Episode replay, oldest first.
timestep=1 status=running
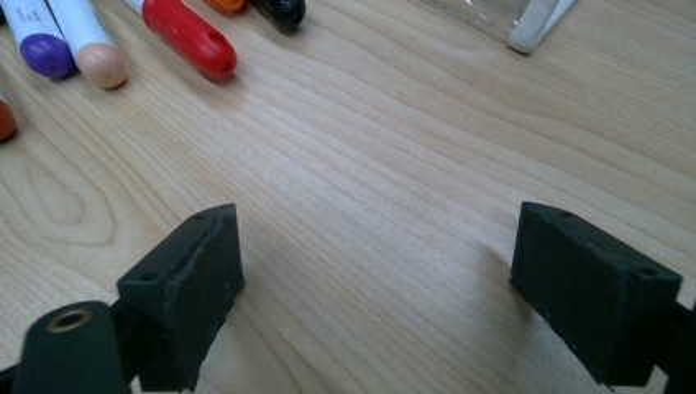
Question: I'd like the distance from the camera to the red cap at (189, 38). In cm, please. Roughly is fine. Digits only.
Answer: 13

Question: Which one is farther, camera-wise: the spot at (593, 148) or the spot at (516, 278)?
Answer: spot at (593, 148)

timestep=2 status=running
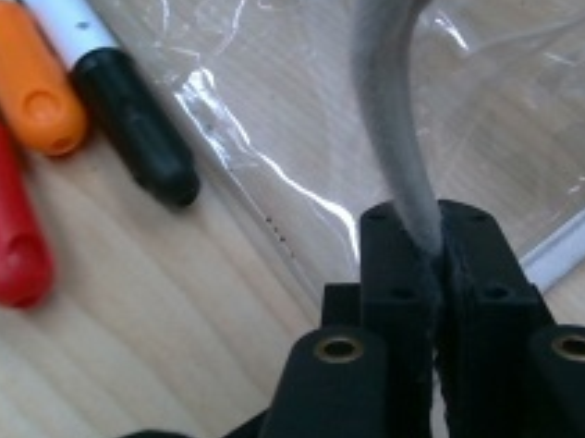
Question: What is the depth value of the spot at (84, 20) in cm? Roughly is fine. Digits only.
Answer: 17

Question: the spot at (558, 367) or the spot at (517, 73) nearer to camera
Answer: spot at (558, 367)

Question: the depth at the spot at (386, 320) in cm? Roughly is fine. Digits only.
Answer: 7

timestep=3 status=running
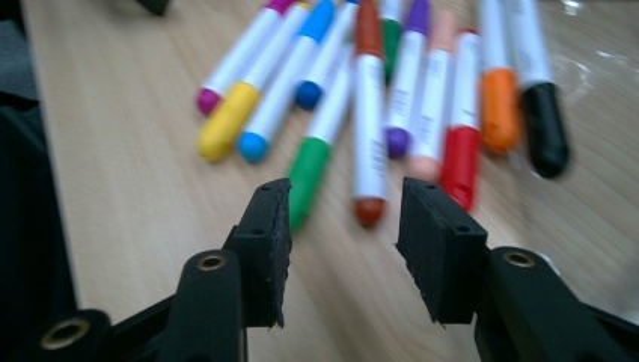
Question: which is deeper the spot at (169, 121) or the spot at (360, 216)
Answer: spot at (169, 121)

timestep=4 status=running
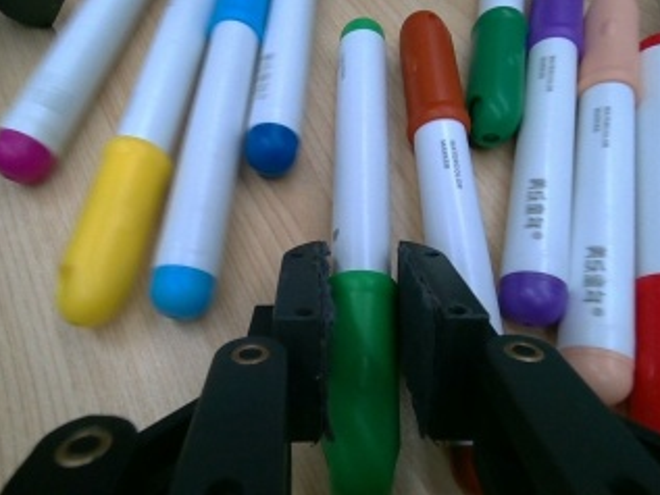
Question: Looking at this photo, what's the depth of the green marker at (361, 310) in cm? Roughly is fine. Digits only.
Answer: 8

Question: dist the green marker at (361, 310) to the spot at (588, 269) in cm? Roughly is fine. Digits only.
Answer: 6

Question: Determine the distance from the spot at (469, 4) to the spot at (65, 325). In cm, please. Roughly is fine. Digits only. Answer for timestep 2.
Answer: 16

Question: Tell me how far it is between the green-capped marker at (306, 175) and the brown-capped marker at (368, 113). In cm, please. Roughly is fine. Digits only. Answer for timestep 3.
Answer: 5

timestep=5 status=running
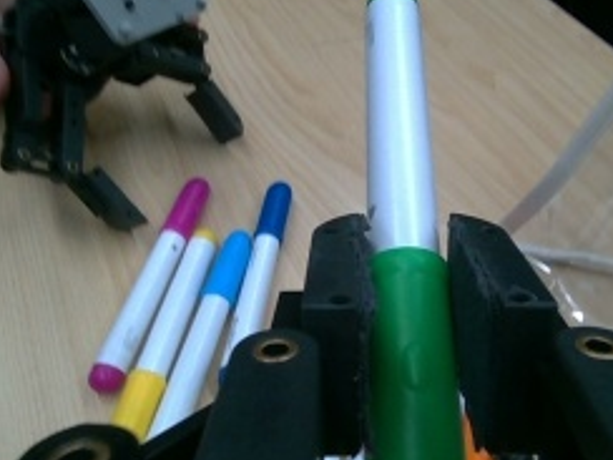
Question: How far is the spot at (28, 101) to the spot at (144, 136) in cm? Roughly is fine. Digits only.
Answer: 10

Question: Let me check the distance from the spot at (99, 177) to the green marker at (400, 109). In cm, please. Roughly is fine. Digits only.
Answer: 20

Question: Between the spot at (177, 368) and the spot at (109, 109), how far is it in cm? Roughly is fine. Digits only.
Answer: 21

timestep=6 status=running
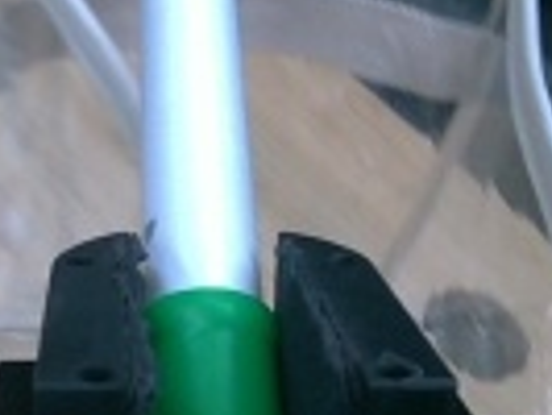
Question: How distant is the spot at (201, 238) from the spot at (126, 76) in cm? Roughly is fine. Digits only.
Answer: 7

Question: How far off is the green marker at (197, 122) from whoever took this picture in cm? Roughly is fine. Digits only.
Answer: 13

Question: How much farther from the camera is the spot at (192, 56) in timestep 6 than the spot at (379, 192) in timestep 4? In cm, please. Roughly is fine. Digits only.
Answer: 4

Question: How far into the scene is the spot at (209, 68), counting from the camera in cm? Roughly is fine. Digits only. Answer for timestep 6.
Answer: 14

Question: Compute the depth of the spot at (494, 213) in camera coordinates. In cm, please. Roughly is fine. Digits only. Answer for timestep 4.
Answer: 13

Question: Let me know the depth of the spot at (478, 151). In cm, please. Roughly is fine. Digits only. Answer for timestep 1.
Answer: 12

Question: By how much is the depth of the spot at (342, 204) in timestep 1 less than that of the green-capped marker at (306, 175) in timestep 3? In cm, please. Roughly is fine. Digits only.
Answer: 4

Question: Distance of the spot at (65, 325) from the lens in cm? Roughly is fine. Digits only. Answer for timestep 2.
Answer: 14

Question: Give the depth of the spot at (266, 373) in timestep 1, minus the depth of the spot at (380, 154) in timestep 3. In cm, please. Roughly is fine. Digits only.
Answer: -7

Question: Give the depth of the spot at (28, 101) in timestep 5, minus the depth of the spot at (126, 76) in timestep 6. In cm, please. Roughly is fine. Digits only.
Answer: 11

